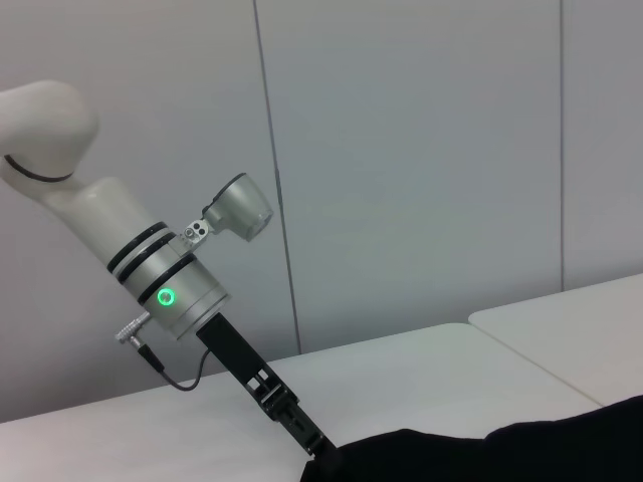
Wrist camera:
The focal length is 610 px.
please estimate depth for the grey wall at pixel <421, 151>
(Unit: meters) Leave out the unit.
Answer:
0.793
For this image, determine the depth of point <344, 227>. (Unit: meters) Leave out the unit.
Answer:
0.799
Point <264, 259> is how far from the camera? (Unit: meters) Leave out the unit.
Answer:
0.787
How far is the grey wall at pixel <421, 151> from point <344, 227>? (Unit: meters) Leave out the unit.
Answer:
0.141
For this image, is the camera closer to point <571, 456> or not, when compared with point <358, 184>? True or false?
Answer:
True.
Could you estimate how far point <290, 382> is from the camera? (Unit: meters) Leave out the unit.
Answer:
0.691
